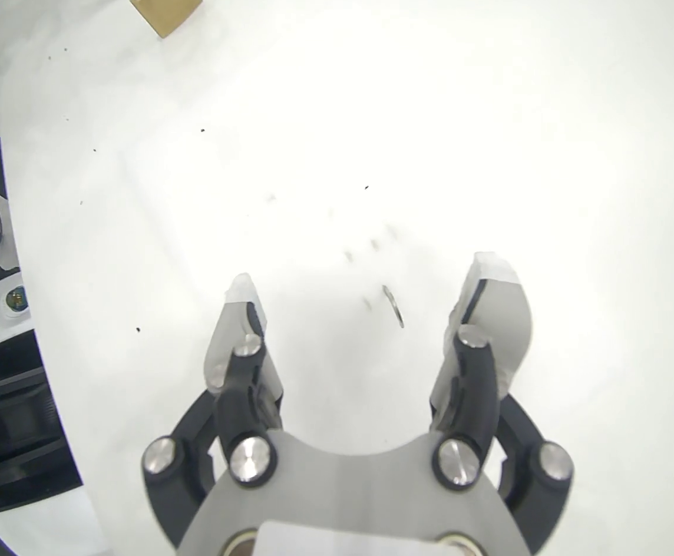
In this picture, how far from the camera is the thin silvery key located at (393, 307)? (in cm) 16.6
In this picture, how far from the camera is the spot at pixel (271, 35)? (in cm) 19.1
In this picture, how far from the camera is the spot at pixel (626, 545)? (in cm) 14.0
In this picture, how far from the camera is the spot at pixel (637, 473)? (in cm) 14.2
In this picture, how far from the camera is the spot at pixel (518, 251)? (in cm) 15.8
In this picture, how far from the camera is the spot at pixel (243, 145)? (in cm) 18.7
